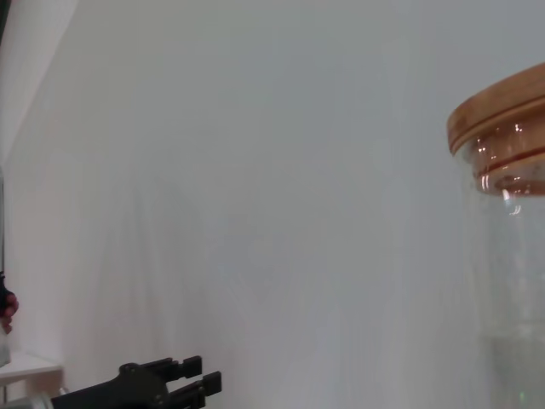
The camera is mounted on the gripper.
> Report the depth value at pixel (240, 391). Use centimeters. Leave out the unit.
69.8
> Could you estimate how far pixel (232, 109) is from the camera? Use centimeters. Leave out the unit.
74.0
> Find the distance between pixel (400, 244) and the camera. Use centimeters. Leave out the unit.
50.0
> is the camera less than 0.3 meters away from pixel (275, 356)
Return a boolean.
false
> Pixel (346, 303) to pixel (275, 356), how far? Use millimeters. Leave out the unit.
143
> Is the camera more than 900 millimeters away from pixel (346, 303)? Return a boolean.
false
